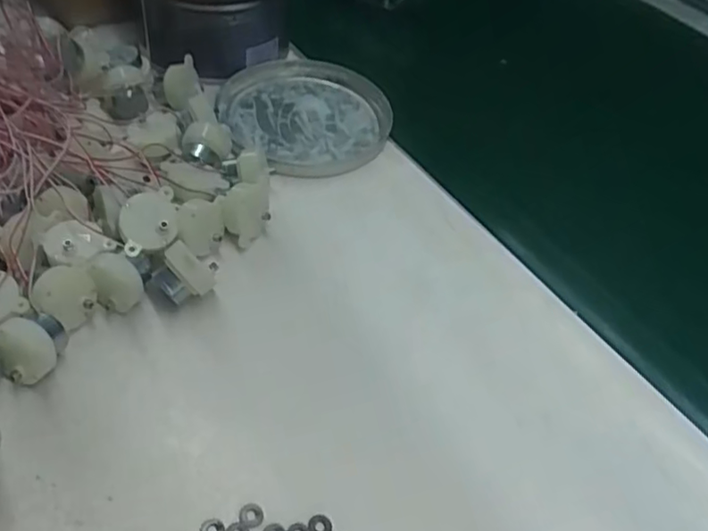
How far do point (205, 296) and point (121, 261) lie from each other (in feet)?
0.165

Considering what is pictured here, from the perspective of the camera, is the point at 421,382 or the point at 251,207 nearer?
the point at 421,382

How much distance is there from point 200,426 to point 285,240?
14.0 cm

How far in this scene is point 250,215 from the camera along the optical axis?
14.70 inches

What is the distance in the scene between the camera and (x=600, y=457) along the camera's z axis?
1.034 ft

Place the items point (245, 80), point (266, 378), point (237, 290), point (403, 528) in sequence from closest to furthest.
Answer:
point (403, 528) → point (266, 378) → point (237, 290) → point (245, 80)

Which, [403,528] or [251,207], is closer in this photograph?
[403,528]

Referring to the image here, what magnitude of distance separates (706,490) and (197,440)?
250mm

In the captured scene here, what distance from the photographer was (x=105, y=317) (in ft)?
1.066

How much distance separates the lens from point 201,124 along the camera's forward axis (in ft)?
1.296

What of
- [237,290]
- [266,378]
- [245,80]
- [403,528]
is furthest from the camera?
[245,80]

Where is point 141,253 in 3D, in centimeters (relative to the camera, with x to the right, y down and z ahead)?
(-11.7, -0.7, 32.8)

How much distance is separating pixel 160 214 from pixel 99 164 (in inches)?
2.28

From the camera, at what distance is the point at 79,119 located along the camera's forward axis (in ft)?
1.223

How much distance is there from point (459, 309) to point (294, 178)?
0.146m

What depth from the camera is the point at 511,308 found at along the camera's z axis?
0.380 m

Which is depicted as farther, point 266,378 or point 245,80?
point 245,80

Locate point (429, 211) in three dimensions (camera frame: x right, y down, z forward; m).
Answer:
(0.050, -0.036, 0.421)

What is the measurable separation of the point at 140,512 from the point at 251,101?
323 mm

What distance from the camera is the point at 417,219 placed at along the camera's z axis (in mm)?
409

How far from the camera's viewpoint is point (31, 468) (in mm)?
262

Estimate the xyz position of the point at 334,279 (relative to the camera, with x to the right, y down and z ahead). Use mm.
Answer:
(-12, 9, 372)

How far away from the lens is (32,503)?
0.253m
